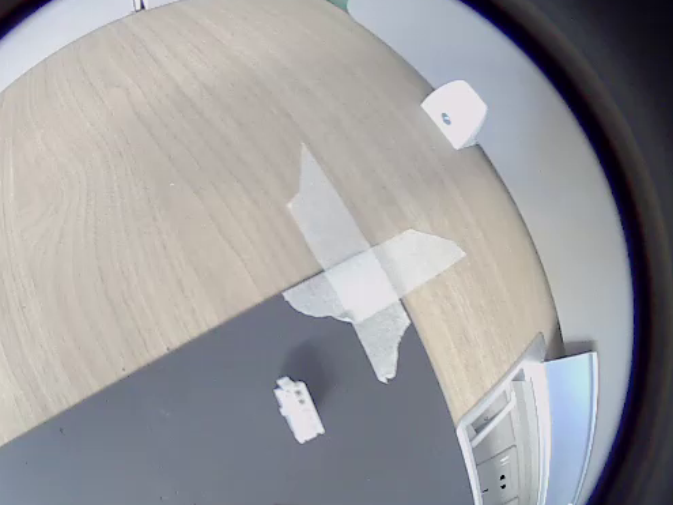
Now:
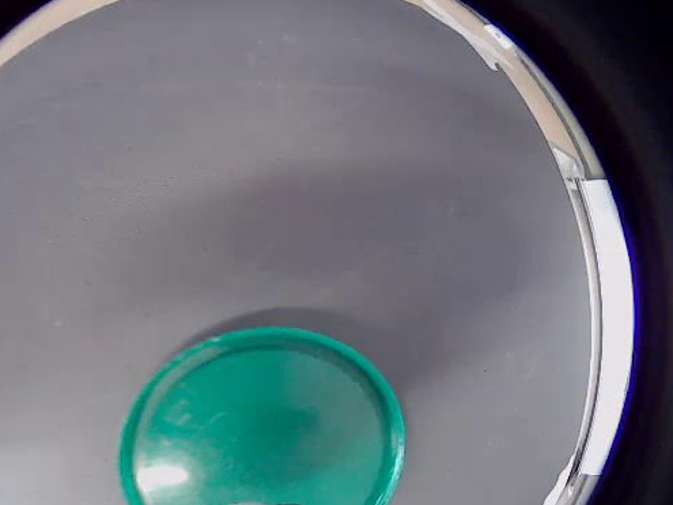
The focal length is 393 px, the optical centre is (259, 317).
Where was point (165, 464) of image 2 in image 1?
out of view
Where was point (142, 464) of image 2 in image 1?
out of view
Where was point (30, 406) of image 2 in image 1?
out of view
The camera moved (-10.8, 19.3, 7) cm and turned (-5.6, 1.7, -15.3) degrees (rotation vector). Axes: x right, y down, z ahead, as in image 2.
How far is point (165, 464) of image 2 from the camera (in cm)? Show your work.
Match in image 1: out of view, so can't triangulate
Depth ≈ 10.5 cm
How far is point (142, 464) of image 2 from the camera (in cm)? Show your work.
Match in image 1: out of view, so can't triangulate
Depth ≈ 10.4 cm
